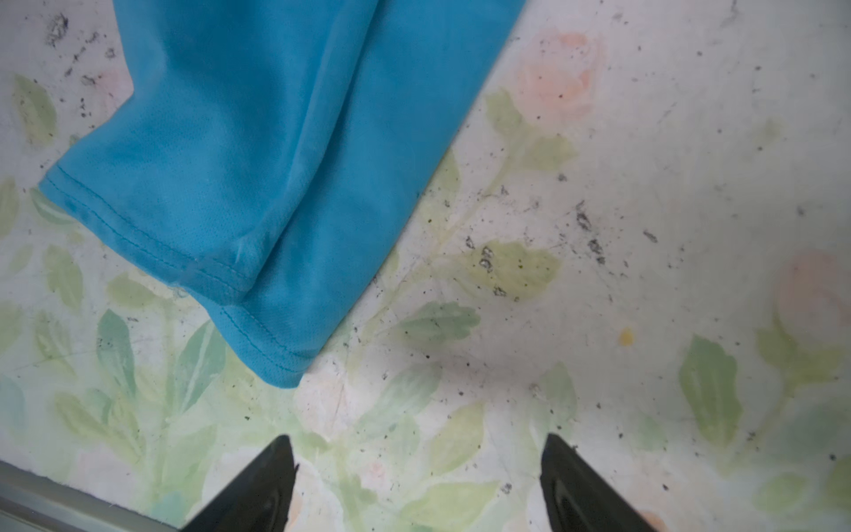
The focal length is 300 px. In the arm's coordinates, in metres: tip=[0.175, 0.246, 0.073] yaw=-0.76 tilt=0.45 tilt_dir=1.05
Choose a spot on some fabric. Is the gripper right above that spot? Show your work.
Fabric: pixel (252, 176)
Where the gripper would land: (427, 377)
Error right in the image: about -0.082 m
Error up in the image: about 0.095 m
Image right, in the arm's axes = (cos(yaw), sin(yaw)) = (cos(-0.76), sin(-0.76)) = (0.725, -0.689)
Image up, in the arm's axes = (-sin(yaw), cos(yaw)) = (0.689, 0.725)
Move = error right * image right + error up * image up = -0.082 * (0.725, -0.689) + 0.095 * (0.689, 0.725) = (0.006, 0.125) m
Goal = tip + move = (0.175, 0.246) + (0.006, 0.125) = (0.181, 0.371) m
Distance to move = sqrt(0.006^2 + 0.125^2) = 0.125 m
Lined up (within 0.02 m)? 0.125 >= 0.02, so no
